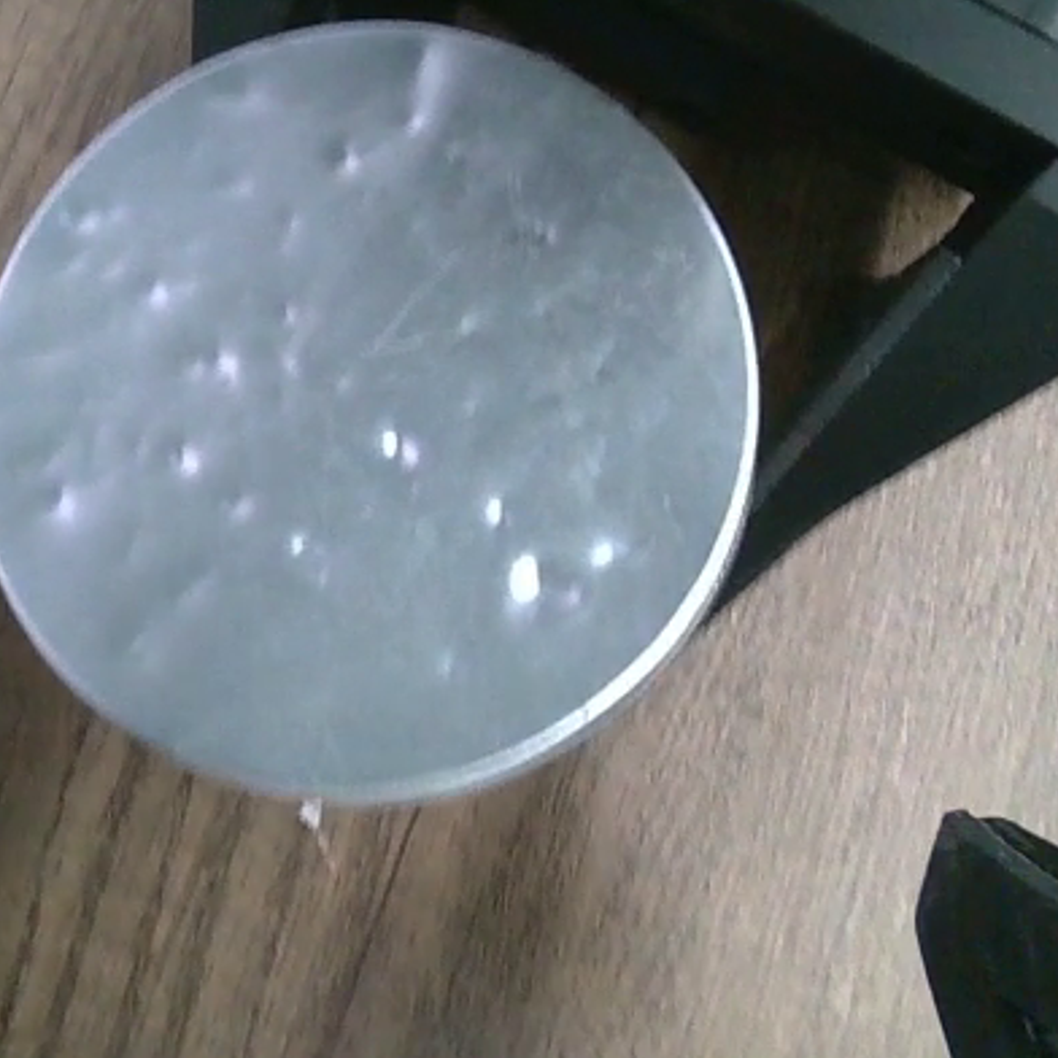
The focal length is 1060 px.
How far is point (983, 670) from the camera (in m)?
0.162
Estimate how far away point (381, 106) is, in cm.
11.5
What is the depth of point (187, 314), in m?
0.112
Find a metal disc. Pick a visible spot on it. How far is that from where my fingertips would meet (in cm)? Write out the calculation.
Where the fingertips would meet: at (436, 888), depth ≈ 9.5 cm
Metal disc: at (360, 411), depth ≈ 10.8 cm
Ahead = object depth - fingertip depth = 10.8 - 9.5 = 1.3 cm
Right of the fingertips ≈ -0.8 cm
Down from the fingertips ≈ -4.4 cm
Straight-line distance = sqrt(ahead^2 + right^2 + down^2) = sqrt(1.3^2 + (-0.8)^2 + (-4.4)^2) = 4.7 cm
